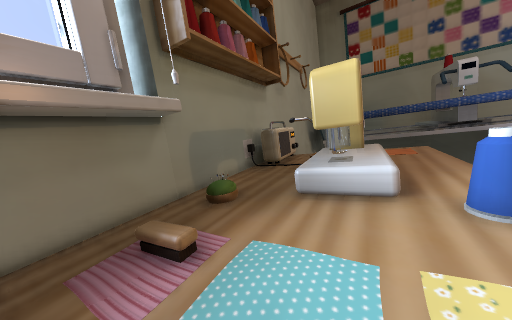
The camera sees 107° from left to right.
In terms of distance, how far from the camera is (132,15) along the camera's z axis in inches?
18.66

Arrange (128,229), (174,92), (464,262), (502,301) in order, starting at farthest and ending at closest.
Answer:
(174,92) → (128,229) → (464,262) → (502,301)

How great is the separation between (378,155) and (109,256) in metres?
0.534

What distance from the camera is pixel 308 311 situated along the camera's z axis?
0.153 meters

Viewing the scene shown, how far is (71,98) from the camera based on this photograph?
0.278m

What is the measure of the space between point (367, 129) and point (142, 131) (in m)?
2.615

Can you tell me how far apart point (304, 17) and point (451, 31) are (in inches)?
58.25

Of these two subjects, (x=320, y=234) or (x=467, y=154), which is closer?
(x=320, y=234)

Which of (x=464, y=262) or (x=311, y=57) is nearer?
(x=464, y=262)

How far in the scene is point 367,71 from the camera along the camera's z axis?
2298mm

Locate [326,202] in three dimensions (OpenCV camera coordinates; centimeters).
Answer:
(13.3, 8.0, 36.1)

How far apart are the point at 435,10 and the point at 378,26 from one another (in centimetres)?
48.8

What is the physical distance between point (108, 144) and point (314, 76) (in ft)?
1.466

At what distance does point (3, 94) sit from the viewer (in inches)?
8.87

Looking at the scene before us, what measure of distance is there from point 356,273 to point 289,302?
73mm

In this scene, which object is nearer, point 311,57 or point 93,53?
point 93,53

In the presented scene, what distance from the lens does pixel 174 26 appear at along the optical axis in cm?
46.3

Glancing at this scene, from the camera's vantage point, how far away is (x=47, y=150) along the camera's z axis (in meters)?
0.310

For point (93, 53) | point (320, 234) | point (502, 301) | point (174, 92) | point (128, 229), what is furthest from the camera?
point (174, 92)

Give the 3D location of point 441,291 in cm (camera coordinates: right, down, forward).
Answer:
(15.0, 10.7, 15.4)

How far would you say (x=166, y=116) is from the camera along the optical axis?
502mm

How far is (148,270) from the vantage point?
0.758 feet

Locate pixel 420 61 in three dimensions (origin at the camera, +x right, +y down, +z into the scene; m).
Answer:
(1.777, -1.064, 2.060)
